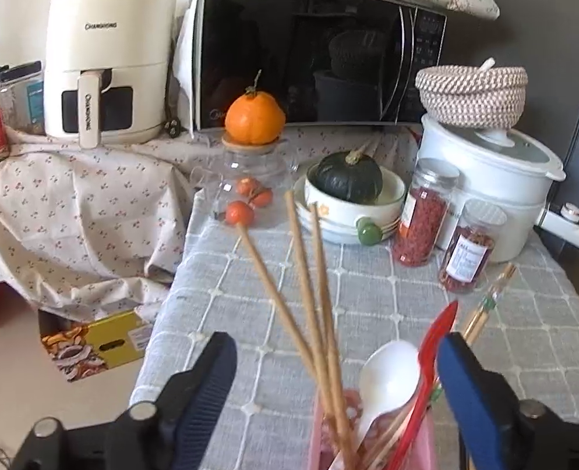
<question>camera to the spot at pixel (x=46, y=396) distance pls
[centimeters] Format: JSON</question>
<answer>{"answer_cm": 55.8}</answer>
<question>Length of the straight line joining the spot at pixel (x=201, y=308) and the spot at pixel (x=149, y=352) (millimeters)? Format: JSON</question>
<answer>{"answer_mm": 79}</answer>
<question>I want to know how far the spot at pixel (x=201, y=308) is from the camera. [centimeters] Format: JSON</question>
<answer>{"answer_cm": 39.2}</answer>
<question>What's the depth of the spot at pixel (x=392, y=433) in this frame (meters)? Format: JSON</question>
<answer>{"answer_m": 0.197}</answer>
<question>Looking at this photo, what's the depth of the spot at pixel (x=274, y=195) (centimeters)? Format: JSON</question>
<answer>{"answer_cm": 59.2}</answer>
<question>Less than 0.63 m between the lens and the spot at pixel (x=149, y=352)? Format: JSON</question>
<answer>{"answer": true}</answer>
